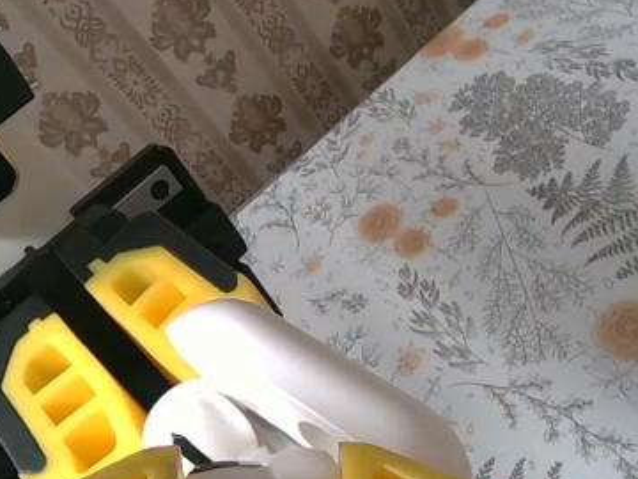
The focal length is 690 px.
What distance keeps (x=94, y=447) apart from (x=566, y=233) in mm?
423

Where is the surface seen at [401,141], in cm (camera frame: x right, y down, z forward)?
(7.4, -9.0, 63.7)

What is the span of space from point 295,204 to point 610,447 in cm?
34.9

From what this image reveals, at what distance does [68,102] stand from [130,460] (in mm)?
612

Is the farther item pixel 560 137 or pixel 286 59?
pixel 286 59

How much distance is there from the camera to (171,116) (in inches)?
27.26

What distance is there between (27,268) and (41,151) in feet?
0.11

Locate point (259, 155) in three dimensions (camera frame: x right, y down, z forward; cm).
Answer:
(-6.7, -9.3, 76.3)

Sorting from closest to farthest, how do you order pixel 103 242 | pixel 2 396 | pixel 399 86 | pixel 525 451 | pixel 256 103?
pixel 2 396
pixel 103 242
pixel 525 451
pixel 399 86
pixel 256 103

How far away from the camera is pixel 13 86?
0.535ft

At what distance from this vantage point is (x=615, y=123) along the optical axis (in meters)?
0.53

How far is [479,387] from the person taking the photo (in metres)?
0.46

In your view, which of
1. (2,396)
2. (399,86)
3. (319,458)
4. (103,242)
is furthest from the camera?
(399,86)

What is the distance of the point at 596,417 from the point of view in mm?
415

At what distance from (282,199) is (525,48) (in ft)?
0.85

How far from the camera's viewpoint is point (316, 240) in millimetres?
615

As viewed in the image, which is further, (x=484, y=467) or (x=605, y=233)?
(x=605, y=233)

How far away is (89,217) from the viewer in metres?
0.18

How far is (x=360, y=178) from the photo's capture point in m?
0.63

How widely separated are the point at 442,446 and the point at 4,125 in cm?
13.4

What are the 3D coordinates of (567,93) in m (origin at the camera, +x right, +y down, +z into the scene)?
(0.199, -0.118, 0.575)

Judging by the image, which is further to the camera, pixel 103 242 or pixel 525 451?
pixel 525 451

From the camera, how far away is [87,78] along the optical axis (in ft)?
2.08
